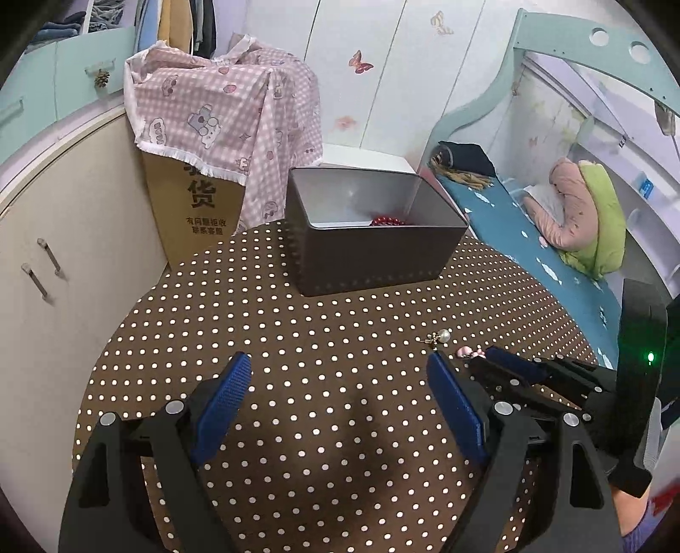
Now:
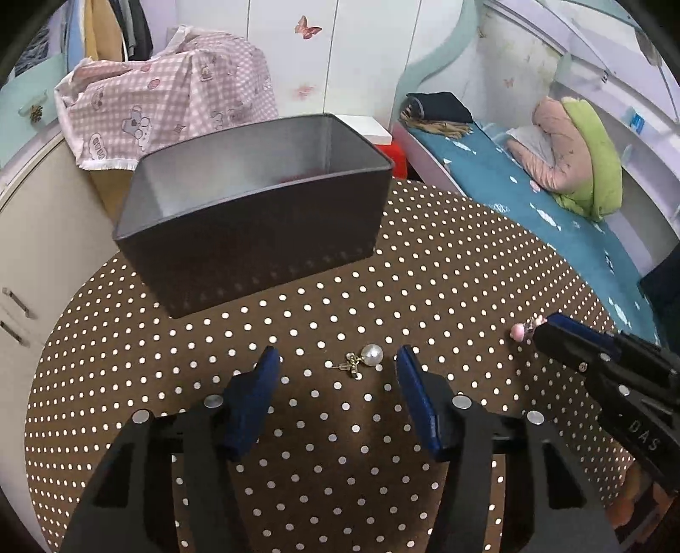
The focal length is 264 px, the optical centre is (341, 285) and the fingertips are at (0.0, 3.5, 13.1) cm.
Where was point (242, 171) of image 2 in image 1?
[342, 203]
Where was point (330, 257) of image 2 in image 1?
[403, 276]
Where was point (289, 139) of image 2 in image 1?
[383, 187]
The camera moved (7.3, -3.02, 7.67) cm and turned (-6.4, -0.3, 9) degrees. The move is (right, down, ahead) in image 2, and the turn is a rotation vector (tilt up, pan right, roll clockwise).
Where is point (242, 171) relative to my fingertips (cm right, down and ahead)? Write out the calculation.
Match in image 1: (342, 203)
Lens distortion: too large to triangulate
Estimated depth: about 17.9 cm
Right of the camera: about -7.6 cm
Down from the camera: about -8.7 cm
From the fingertips = (right, down, depth) - fingertips = (-7.6, -8.7, 17.9) - (0.0, 3.5, 13.1) = (-7.6, -12.2, 4.8) cm
Between the fingers? no
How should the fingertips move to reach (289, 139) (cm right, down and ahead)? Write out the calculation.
Match in image 1: (383, 187)
Lens distortion: too large to triangulate
Estimated depth: about 17.4 cm
Right of the camera: about -3.9 cm
Down from the camera: about -11.0 cm
From the fingertips = (right, down, depth) - fingertips = (-3.9, -11.0, 17.4) - (0.0, 3.5, 13.1) = (-3.9, -14.5, 4.3) cm
Between the fingers? no
